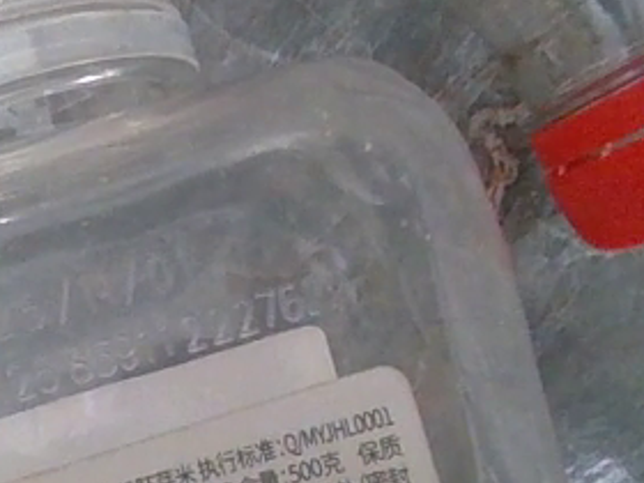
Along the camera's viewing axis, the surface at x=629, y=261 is 15 cm out.
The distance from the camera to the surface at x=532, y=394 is 14 cm.
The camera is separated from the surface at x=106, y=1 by 9 cm.
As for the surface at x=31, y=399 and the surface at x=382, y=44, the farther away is the surface at x=382, y=44.
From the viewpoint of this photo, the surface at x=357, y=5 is 14 cm away.
